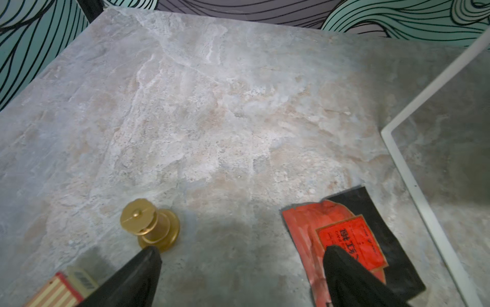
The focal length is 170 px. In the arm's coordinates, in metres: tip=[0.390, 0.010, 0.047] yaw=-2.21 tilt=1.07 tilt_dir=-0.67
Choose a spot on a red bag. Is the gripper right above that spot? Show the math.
Red bag: at (344, 231)
Going straight down, the gripper lands at: (239, 261)
Gap right in the picture: about 0.086 m
Gap up in the picture: about 0.019 m
Picture right, in the arm's axes = (cos(yaw), sin(yaw)) = (cos(-2.21), sin(-2.21)) = (-0.597, -0.803)
Picture up, in the arm's axes = (-sin(yaw), cos(yaw)) = (0.803, -0.597)
Move = gap right * picture right + gap up * picture up = 0.086 * (-0.597, -0.803) + 0.019 * (0.803, -0.597) = (-0.036, -0.080) m
Goal = tip + move = (0.390, 0.010) + (-0.036, -0.080) = (0.354, -0.070) m
Length of the move = sqrt((-0.036)^2 + (-0.080)^2) = 0.088 m
Lined up (within 0.02 m)? 0.088 >= 0.02, so no
